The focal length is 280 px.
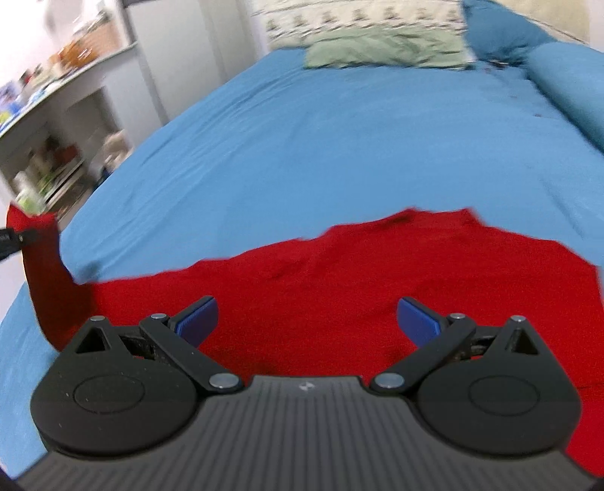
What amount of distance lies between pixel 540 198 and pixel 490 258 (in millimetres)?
180

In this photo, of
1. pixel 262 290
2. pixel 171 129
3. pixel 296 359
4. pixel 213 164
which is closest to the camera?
pixel 296 359

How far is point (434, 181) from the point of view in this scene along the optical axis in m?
0.37

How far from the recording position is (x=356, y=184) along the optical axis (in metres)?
0.39

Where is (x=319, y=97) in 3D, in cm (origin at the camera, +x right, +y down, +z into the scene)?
(3.4, -37.7, 68.7)

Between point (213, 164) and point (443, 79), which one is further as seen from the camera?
point (443, 79)

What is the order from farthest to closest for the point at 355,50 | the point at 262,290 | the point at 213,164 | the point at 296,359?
the point at 355,50 > the point at 213,164 > the point at 262,290 > the point at 296,359

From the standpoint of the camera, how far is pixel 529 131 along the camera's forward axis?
0.47 m

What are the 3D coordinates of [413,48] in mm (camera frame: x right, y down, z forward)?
(376, -673, 782)

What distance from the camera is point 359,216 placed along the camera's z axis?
1.113 feet

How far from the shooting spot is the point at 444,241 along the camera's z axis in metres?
0.29

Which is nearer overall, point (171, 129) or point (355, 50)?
point (171, 129)

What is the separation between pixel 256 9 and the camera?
3.796ft

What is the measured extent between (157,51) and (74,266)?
0.86m

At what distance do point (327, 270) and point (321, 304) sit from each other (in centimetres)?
4.1

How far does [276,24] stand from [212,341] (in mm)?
1493

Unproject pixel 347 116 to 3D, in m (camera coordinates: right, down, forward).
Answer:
(0.087, -0.263, 0.568)

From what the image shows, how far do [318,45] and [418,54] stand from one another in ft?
1.27

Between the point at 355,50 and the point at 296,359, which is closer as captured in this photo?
the point at 296,359

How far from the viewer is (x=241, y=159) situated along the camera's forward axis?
1.602 ft

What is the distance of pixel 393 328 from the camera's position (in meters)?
0.23

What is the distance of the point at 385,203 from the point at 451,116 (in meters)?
0.37

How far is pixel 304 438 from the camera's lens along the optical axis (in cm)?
4.1
